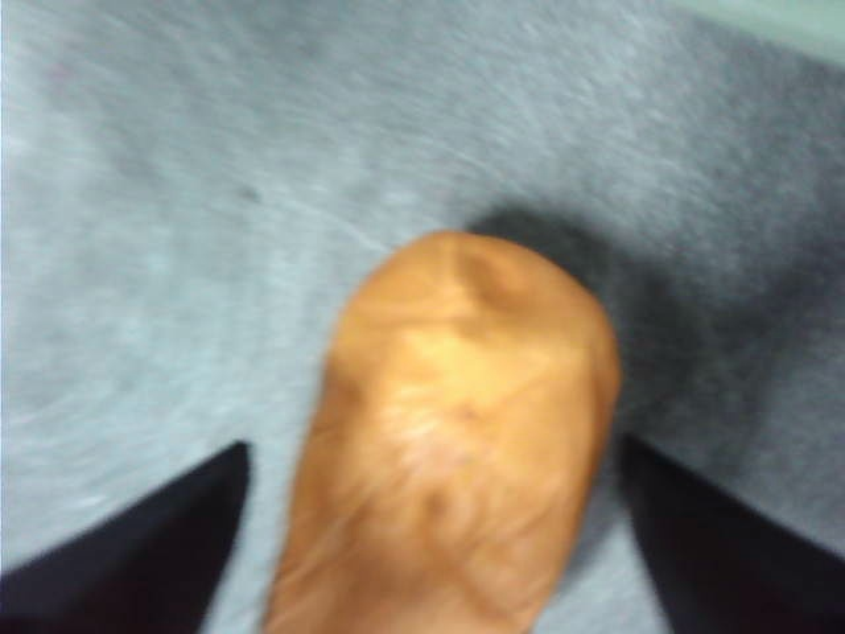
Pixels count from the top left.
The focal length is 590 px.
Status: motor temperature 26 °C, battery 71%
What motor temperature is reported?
The motor temperature is reported as 26 °C.
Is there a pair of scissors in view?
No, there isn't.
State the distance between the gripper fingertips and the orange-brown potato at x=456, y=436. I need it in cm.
3.8
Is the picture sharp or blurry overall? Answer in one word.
Blurry
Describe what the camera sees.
A rounded, orange-brown object that looks like a potato or sweet potato lies on a grey, scuffed surface. Two blurry dark gripper fingers reach in from the lower corners on either side of it. Part of a pale green object shows at the top right.
